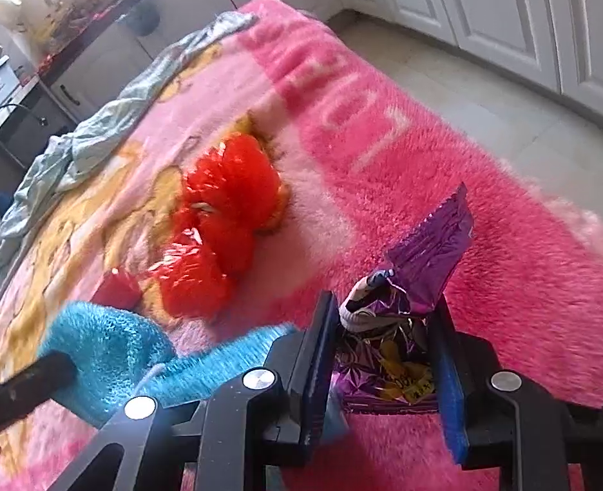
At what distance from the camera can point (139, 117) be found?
1.773 feet

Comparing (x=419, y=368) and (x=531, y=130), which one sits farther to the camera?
(x=531, y=130)

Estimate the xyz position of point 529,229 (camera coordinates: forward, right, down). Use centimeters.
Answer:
(14.6, 9.5, -0.5)

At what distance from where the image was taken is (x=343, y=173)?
0.237 metres

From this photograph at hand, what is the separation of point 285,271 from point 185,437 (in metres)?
0.145

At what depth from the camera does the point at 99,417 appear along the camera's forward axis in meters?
0.160

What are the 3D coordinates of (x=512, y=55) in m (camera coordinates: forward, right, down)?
(0.797, 0.510, -0.473)

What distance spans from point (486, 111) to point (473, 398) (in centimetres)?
107.4

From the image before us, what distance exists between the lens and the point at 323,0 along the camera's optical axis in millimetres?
1548

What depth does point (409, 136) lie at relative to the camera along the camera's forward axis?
0.218 meters

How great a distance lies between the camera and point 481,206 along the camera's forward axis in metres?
0.165

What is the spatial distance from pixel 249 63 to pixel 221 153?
25.3 centimetres

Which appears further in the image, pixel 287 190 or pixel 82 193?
pixel 82 193

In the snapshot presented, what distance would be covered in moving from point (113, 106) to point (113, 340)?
0.564 metres

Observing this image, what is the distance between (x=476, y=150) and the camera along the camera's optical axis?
0.636 ft

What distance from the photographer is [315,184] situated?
24.5cm

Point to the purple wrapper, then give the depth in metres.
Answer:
(405, 300), 0.100 metres

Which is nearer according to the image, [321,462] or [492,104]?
[321,462]
